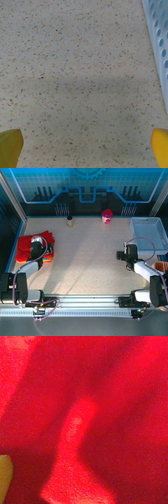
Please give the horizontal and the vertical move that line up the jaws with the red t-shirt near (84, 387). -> left 0.8 centimeters, then up 3.2 centimeters
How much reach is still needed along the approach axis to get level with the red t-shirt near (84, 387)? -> about 3.8 centimeters
